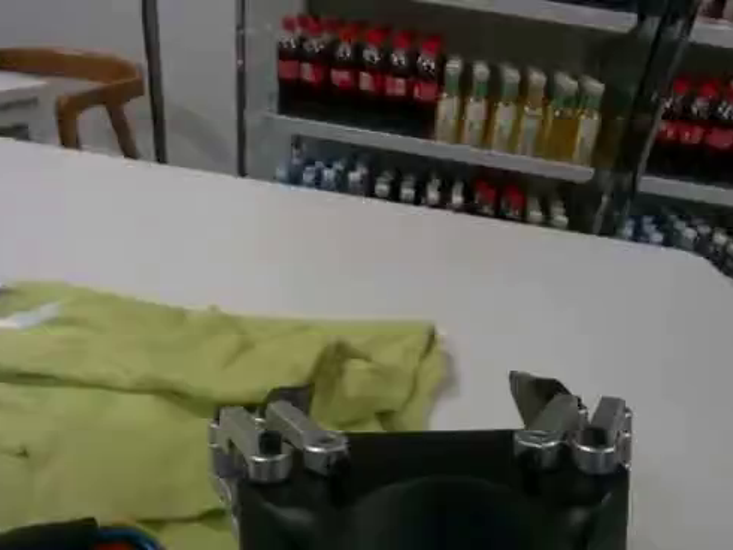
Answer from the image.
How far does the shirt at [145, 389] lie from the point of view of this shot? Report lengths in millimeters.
310
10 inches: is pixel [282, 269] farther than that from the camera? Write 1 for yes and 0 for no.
1
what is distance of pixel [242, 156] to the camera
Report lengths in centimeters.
132.9
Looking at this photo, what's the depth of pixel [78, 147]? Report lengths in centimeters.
140.1
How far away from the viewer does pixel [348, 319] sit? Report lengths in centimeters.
39.8
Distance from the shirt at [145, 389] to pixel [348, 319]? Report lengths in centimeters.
15.3
